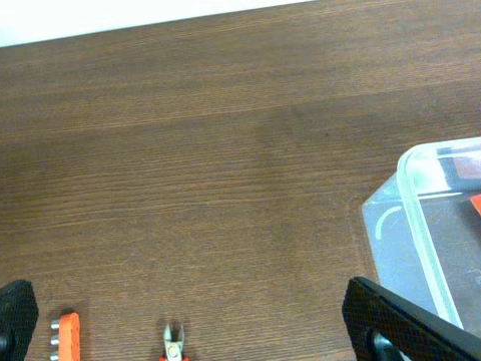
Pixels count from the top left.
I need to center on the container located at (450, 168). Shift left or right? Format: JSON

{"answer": "right"}

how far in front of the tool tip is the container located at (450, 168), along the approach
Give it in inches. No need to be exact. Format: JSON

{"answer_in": 6}

